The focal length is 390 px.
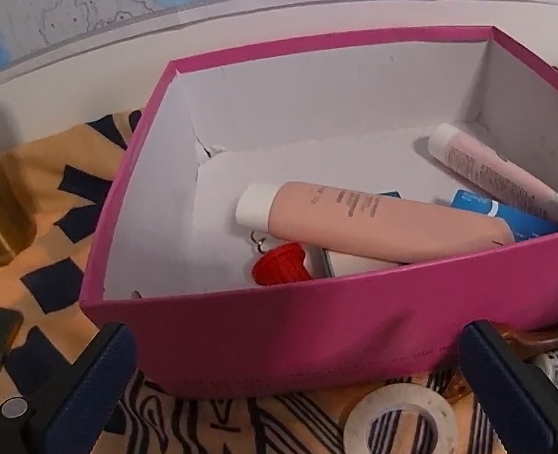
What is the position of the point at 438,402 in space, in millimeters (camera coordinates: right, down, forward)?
(82, 93, 179)

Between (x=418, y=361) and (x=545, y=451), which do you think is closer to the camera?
(x=545, y=451)

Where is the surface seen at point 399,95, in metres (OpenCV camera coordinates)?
(0.110, -0.120, 0.331)

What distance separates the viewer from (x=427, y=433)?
0.575 ft

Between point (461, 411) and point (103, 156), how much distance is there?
0.375 metres

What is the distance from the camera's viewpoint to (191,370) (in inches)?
7.02

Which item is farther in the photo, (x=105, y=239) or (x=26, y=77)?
(x=26, y=77)

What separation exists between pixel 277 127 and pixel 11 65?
1.022 ft

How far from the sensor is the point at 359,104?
0.339m

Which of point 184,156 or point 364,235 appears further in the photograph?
point 184,156

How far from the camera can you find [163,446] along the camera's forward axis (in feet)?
0.625

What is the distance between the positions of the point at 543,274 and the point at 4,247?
1.405 feet

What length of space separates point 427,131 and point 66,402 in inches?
14.32

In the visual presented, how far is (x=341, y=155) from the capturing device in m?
0.345

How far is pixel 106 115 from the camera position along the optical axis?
0.368m

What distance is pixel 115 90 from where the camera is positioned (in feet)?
1.202

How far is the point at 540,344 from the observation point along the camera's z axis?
168 mm

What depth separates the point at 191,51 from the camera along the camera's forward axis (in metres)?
0.345

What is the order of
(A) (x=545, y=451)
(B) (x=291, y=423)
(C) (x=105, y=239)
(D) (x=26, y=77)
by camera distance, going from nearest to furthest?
(A) (x=545, y=451) < (C) (x=105, y=239) < (B) (x=291, y=423) < (D) (x=26, y=77)

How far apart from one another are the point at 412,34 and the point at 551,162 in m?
0.156

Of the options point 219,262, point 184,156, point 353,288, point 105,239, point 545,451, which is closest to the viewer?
point 545,451

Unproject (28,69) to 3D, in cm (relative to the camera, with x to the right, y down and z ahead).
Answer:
(-27.7, -16.8, 34.1)

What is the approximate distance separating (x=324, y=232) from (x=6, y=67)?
15.60 inches
